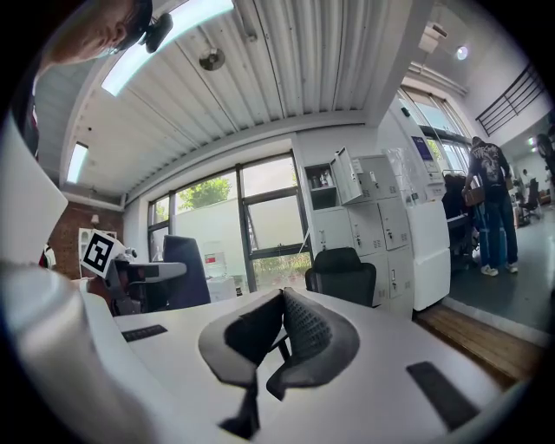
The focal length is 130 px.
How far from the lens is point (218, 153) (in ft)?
6.278

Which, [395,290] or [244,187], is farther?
[244,187]

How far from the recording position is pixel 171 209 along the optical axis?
235.3cm

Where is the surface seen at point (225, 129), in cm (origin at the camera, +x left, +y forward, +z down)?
(81.1, 169.6, -147.8)

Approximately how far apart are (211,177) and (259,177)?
0.975 meters

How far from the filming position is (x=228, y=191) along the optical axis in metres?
2.165

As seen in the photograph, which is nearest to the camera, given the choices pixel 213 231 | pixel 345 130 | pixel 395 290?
pixel 395 290

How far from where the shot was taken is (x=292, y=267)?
186.7 centimetres

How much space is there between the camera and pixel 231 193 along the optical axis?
214.9 centimetres

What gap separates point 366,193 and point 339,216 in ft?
1.111

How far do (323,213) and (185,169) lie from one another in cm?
249.9

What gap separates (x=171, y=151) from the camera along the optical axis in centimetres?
176.1

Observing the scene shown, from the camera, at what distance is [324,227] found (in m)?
1.074

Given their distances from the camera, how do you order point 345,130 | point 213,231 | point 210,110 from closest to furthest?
1. point 210,110
2. point 345,130
3. point 213,231

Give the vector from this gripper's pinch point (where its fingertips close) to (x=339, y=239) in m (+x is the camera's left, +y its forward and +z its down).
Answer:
(-0.518, 0.934, 0.070)

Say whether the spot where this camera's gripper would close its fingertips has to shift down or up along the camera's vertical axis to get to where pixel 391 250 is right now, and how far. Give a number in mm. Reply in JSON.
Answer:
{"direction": "down", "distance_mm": 168}

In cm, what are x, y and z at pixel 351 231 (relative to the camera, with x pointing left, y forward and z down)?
(-61.8, 102.9, 5.0)

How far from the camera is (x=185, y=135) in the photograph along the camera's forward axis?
1564 millimetres

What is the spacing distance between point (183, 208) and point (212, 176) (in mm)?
925

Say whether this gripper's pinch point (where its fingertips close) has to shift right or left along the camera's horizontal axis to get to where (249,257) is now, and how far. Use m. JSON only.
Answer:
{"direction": "left", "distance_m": 0.428}

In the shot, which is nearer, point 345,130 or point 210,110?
point 210,110

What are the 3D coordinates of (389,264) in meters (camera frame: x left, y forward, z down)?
(-0.982, 0.932, 0.351)

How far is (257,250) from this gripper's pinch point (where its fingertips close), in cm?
187.4

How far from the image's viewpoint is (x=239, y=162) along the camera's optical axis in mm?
2111

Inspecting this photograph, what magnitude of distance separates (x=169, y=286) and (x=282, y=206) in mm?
1875

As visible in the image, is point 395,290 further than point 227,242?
No

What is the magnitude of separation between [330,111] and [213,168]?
2152 millimetres
